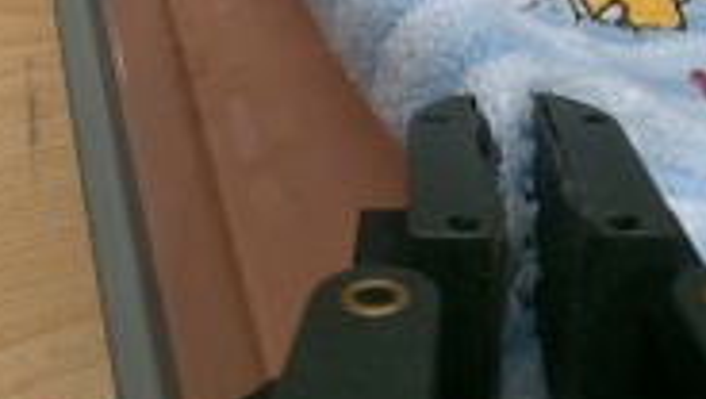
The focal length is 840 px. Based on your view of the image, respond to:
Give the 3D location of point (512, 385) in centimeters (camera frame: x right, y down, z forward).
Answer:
(1.8, 2.1, 9.5)

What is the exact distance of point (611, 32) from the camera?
0.585 ft

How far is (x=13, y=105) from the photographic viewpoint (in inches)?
8.75

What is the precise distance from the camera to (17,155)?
0.703 feet

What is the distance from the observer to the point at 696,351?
6.3 cm

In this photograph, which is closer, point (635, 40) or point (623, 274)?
point (623, 274)

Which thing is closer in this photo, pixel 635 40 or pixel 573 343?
pixel 573 343

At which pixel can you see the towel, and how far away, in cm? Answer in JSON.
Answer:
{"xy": [681, 21], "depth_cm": 17.9}

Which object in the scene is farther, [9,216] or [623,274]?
[9,216]

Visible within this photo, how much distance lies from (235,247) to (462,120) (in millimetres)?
100

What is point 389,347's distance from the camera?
6.5 centimetres

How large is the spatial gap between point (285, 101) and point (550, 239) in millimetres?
133

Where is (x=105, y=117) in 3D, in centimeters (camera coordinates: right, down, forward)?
(-3.2, -1.1, 11.1)

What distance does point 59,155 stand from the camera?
21.3 centimetres

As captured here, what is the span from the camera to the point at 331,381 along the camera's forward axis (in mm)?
62

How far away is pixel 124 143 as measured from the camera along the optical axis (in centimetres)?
11.1

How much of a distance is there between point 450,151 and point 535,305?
2.0 centimetres

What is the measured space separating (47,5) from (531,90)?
0.549ft
